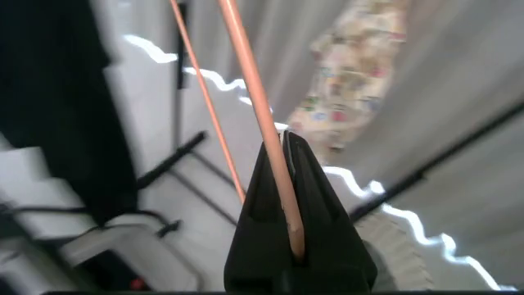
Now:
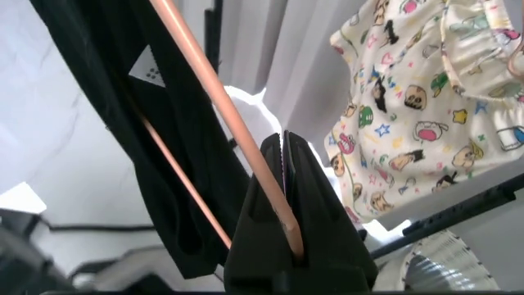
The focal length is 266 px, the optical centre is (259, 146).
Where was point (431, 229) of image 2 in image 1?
[369, 211]
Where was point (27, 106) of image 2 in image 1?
out of view
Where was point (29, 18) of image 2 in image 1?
out of view
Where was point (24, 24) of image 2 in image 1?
out of view
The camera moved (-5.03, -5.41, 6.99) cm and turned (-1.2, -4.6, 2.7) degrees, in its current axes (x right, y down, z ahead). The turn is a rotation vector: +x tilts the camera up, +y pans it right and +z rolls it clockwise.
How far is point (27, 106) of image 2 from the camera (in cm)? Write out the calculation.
Same point in image 1: out of view, so can't triangulate
Depth by eye ≈ 125.7 cm
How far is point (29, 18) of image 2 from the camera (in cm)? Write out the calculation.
Same point in image 1: out of view, so can't triangulate
Depth by eye ≈ 148.3 cm
